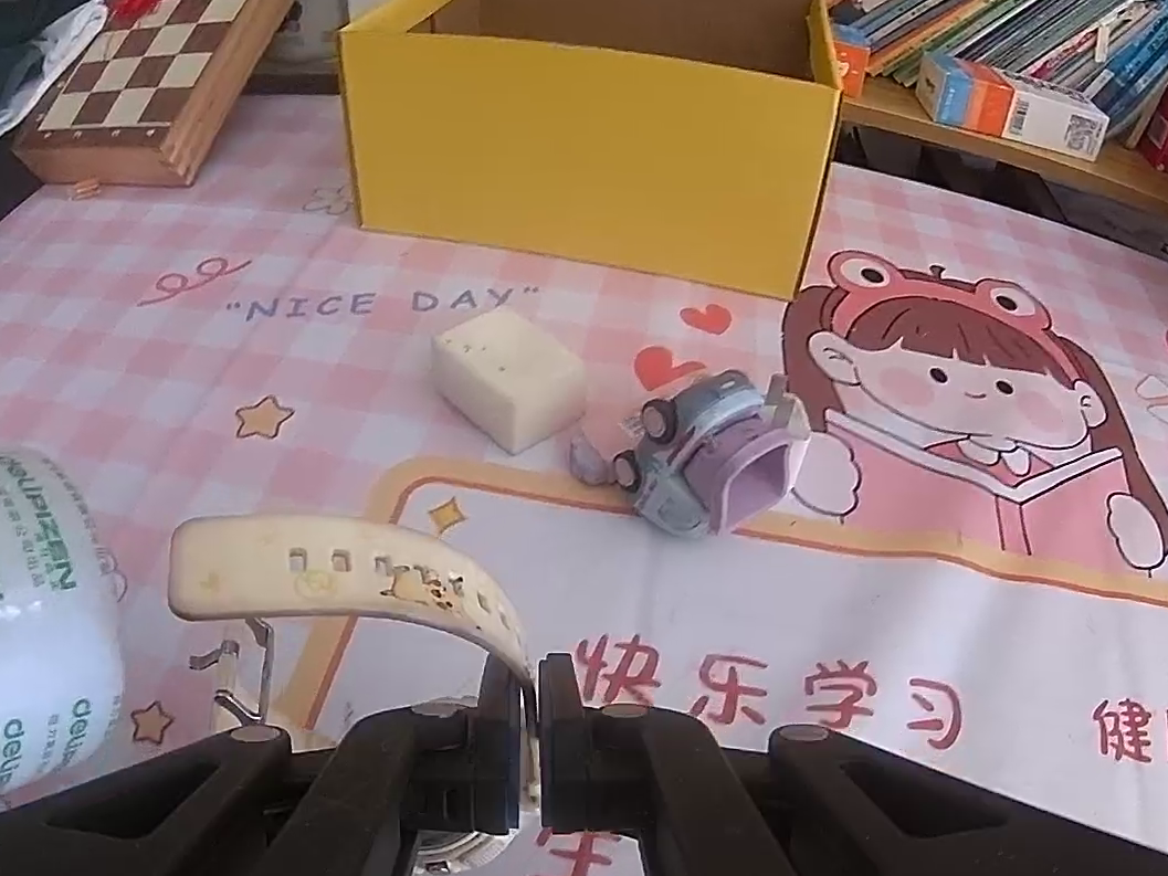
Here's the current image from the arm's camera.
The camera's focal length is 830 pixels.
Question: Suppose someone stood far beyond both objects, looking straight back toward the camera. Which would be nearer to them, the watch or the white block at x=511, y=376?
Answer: the white block

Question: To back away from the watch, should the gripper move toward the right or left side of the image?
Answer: right

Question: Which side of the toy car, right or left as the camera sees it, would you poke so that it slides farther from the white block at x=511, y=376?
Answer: left

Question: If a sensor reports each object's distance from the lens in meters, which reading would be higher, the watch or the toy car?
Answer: the toy car

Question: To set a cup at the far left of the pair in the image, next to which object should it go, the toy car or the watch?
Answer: the watch

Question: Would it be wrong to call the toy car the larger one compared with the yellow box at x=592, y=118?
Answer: yes

